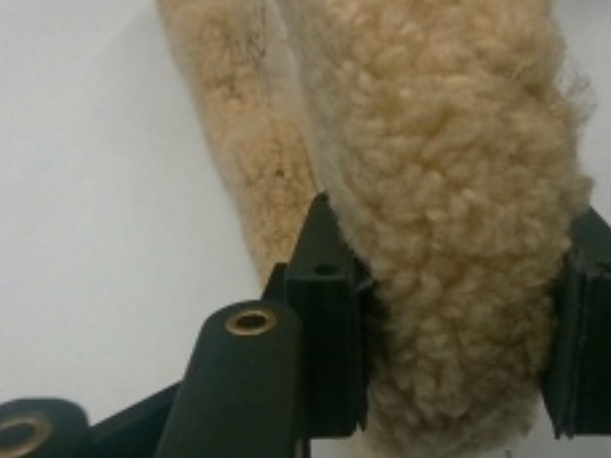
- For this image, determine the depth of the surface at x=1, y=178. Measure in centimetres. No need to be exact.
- Estimated at 28 cm.
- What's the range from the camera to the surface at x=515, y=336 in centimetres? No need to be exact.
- It's 9 cm away.
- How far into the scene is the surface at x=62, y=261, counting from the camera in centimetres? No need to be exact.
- About 23 cm.
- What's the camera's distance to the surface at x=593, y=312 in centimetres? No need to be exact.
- It's roughly 8 cm from the lens.
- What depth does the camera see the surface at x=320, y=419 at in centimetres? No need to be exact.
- Looks like 9 cm.
